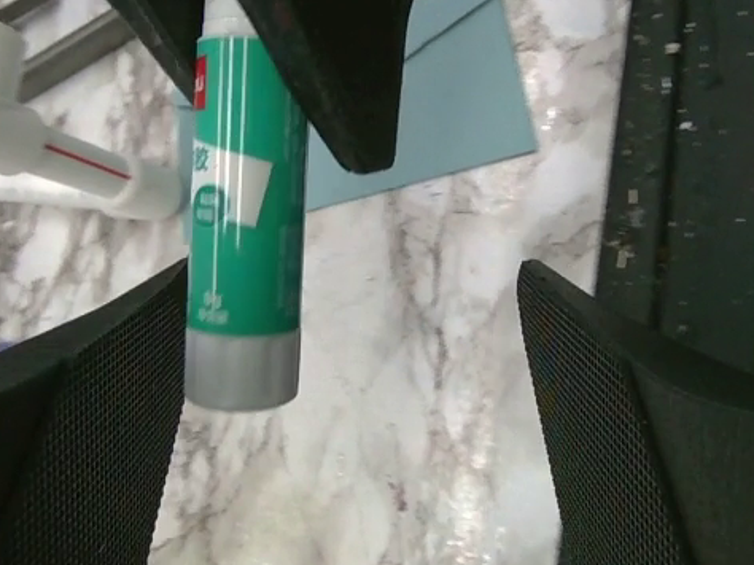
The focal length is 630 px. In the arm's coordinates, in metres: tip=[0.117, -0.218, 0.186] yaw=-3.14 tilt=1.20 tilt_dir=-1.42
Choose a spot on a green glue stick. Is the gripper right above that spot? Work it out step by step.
Green glue stick: at (244, 339)
Spot straight below the gripper: (360, 274)
Gap right in the picture ≈ 0.003 m
Gap up in the picture ≈ -0.019 m
Picture right, in the arm's axes = (cos(yaw), sin(yaw)) = (cos(-3.14), sin(-3.14)) = (-1.000, -0.002)
Picture up, in the arm's axes = (-sin(yaw), cos(yaw)) = (0.002, -1.000)
Move = gap right · picture right + gap up · picture up = 0.003 · (-1.000, -0.002) + (-0.019) · (0.002, -1.000) = (-0.003, 0.019) m
Target = tip + move = (0.117, -0.218) + (-0.003, 0.019) = (0.114, -0.199) m
Distance to move = √((-0.003)² + 0.019²) = 0.019 m
Lined up (within 0.02 m)? 0.019 < 0.02, so yes
